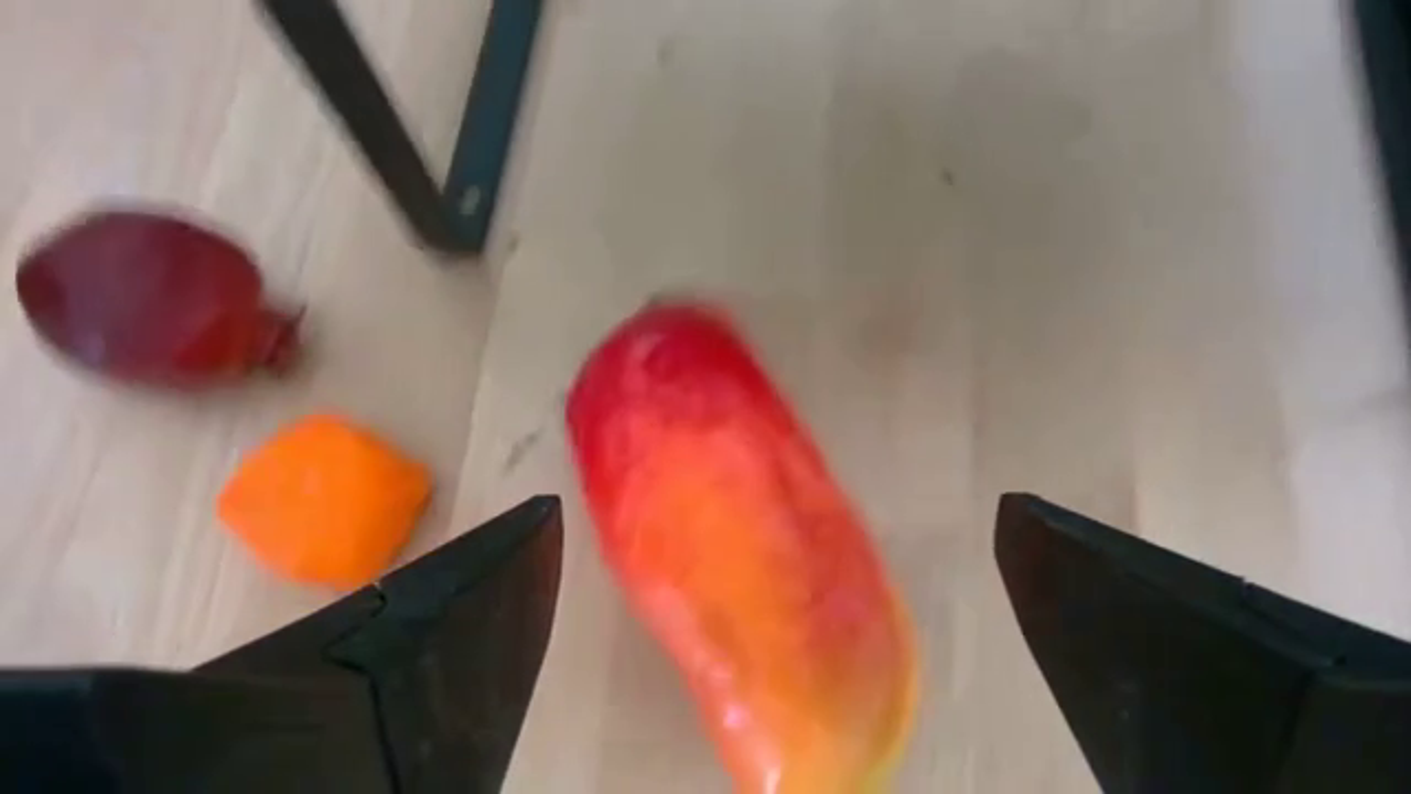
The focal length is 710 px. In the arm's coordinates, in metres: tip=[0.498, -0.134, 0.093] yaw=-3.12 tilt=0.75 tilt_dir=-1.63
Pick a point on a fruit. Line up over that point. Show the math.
Fruit: at (739, 550)
Where the gripper would land: (751, 556)
Offset right in the picture ≈ -0.002 m
Offset up in the picture ≈ 0.001 m
Picture right, in the arm's axes = (cos(yaw), sin(yaw)) = (cos(-3.12), sin(-3.12)) = (-1.000, -0.022)
Picture up, in the arm's axes = (-sin(yaw), cos(yaw)) = (0.022, -1.000)
Move = offset right × picture right + offset up × picture up = -0.002 × (-1.000, -0.022) + 0.001 × (0.022, -1.000) = (0.002, -0.001) m
New position = tip + move = (0.498, -0.134) + (0.002, -0.001) = (0.500, -0.135) m
Length of the move = √(0.002² + (-0.001)²) = 0.002 m
Lined up already (within 0.02 m)? 0.002 < 0.02, so yes
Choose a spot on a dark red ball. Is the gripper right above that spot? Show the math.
Dark red ball: at (151, 296)
Where the gripper would land: (751, 556)
Offset right in the picture ≈ -0.135 m
Offset up in the picture ≈ 0.057 m
Picture right, in the arm's axes = (cos(yaw), sin(yaw)) = (cos(-3.12), sin(-3.12)) = (-1.000, -0.022)
Picture up, in the arm's axes = (-sin(yaw), cos(yaw)) = (0.022, -1.000)
Move = offset right × picture right + offset up × picture up = -0.135 × (-1.000, -0.022) + 0.057 × (0.022, -1.000) = (0.136, -0.054) m
New position = tip + move = (0.498, -0.134) + (0.136, -0.054) = (0.634, -0.188) m
Length of the move = √(0.136² + (-0.054)²) = 0.146 m
Lined up (within 0.02 m)? 0.146 ≥ 0.02, so no
